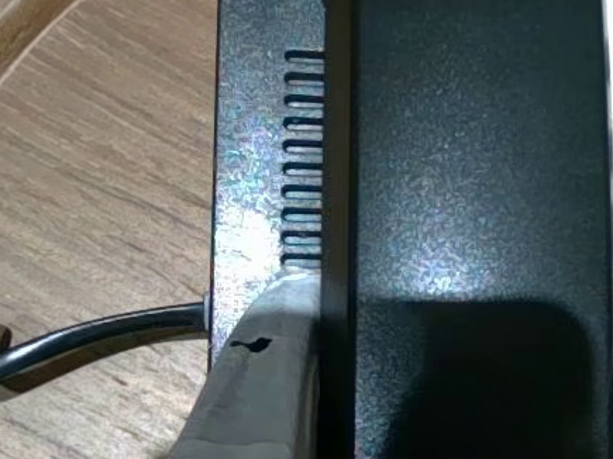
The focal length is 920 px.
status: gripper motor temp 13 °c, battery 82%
Find the distance between the spot seen at (477, 182) and the camera.
Answer:
0.100 metres
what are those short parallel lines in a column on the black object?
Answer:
a row of slots
Does the surface at (598, 407) fall at a range of less than 0.04 metres from the camera? Return a boolean.
Answer:
False
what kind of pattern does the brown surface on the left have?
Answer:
it has a streaky wood grain pattern.
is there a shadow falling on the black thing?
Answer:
yes, there's a dark shadow on its lower right part.
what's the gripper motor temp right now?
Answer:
the gripper motor temp is 13 °c.
